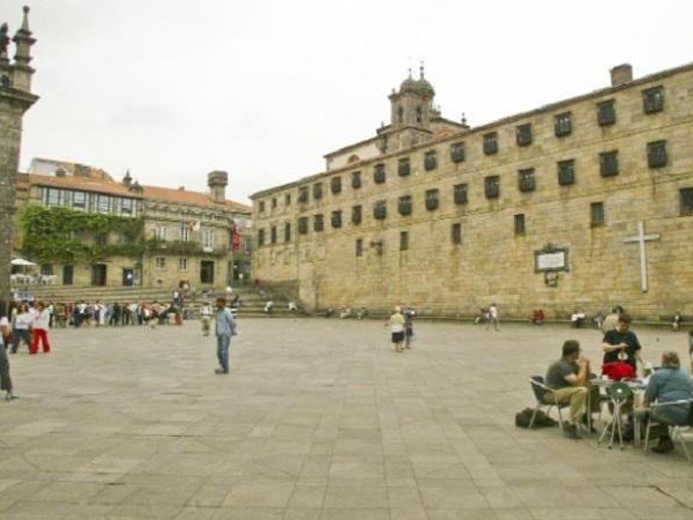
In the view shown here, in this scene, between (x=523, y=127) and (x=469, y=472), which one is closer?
(x=469, y=472)

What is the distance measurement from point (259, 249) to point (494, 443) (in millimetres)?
47024

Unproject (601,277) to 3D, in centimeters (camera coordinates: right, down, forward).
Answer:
(1299, 91, 2710)

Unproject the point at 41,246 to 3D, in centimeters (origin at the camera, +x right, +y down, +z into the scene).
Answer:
(-2515, -110, 4606)

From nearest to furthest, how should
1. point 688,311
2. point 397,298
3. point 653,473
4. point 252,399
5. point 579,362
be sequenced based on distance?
point 653,473, point 579,362, point 252,399, point 688,311, point 397,298

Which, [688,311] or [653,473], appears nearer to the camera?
[653,473]

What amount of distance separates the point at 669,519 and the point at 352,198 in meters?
38.9

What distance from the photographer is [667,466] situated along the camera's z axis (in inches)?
217

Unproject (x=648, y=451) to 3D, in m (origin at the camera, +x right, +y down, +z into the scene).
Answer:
(3.47, 2.19, 6.07)

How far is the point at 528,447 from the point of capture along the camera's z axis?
6.20 metres

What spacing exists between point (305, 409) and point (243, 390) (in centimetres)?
220

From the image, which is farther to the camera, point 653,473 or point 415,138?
point 415,138

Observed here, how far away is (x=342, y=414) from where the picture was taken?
7.94m

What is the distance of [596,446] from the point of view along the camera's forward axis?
632cm

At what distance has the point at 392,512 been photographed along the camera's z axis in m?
4.27

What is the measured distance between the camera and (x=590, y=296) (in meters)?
27.4

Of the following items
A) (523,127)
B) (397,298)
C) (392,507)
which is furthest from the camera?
(397,298)

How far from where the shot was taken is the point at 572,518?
410 centimetres

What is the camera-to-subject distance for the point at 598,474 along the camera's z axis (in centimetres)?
523

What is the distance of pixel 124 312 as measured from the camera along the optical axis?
34.3 meters

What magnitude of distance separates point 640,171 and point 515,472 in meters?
25.2

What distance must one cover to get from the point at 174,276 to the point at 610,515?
52.3 m

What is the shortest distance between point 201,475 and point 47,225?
47911 mm
